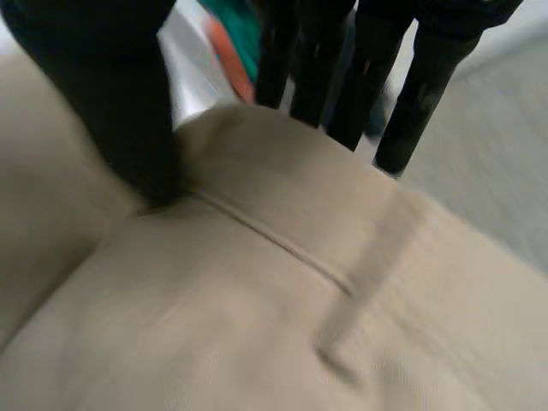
Q1. How far off is the surface at (496, 116) from whoever took this picture? A rough figure will do. Use a full sentence.
A1. In camera coordinates, the surface at (496, 116) has a depth of 716 millimetres.

Q2. What's the z-distance of the surface at (447, 92) from the camera? A rough figure will do. Use a full sentence.
A2. Looking through the camera, the surface at (447, 92) is about 820 millimetres away.

Q3. I'd like the distance from the camera to the surface at (401, 77). A rough figure will do. Use a full sentence.
A3. The photo places the surface at (401, 77) at a depth of 837 millimetres.

Q4. Report the point-to-point distance between the surface at (447, 92) and the surface at (467, 130). A rough figure will do. Use a full sentence.
A4. The straight-line distance between the surface at (447, 92) and the surface at (467, 130) is 138 millimetres.

Q5. Please tell me the depth of the surface at (483, 229) as seen from the camera. A rough figure will do. Use a full sentence.
A5. The z-distance from the camera to the surface at (483, 229) is 622 millimetres.

Q6. Work out how far the surface at (538, 257) is from the camera's viewpoint. A rough figure will do. Use a full sentence.
A6. The distance between the lens and the surface at (538, 257) is 552 millimetres.

